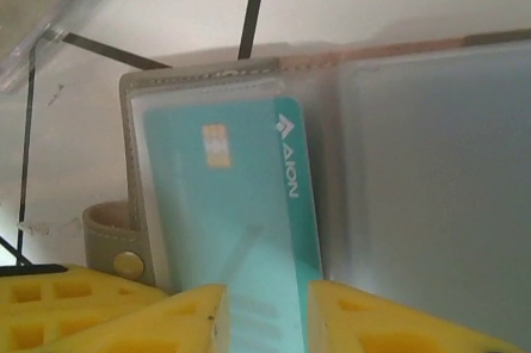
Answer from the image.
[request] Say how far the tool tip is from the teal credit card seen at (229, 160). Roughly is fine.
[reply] 4 centimeters, roughly.
